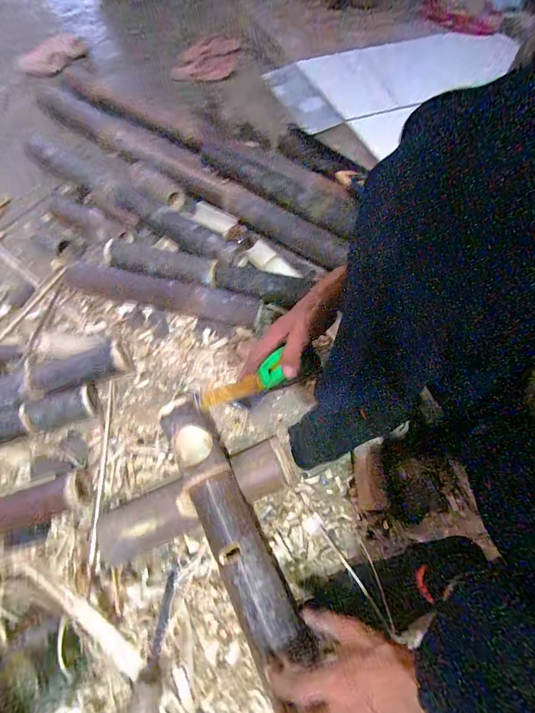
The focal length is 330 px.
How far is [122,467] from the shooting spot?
22.70 inches

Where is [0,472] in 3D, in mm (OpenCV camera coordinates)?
(-455, 198, 568)

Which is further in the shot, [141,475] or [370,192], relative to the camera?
[370,192]

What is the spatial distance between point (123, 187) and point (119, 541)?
763 mm

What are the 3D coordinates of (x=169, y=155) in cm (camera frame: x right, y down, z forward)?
(-25.3, -51.6, 85.9)

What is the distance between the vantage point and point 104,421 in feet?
2.025

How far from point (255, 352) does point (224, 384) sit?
90 mm

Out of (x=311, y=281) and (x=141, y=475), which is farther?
(x=311, y=281)

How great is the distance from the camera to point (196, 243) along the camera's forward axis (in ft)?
2.491

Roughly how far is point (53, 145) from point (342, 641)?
3.872 feet

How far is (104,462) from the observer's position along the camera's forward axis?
57.9 centimetres

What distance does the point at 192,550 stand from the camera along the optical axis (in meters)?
0.528

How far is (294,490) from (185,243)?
0.577 meters

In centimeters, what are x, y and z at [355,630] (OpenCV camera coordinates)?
(10.4, 32.5, 39.6)

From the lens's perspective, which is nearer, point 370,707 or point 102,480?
point 370,707

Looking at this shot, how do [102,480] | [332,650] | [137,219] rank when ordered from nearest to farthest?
[332,650], [102,480], [137,219]

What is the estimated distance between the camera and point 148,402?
0.647 metres

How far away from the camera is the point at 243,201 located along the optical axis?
0.805 meters

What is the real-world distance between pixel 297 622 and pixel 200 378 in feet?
1.373

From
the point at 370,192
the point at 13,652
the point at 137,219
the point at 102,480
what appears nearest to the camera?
the point at 13,652

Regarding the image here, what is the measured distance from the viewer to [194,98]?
1.055 metres

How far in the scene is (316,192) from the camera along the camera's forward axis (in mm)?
743

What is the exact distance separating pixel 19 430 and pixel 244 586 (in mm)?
462
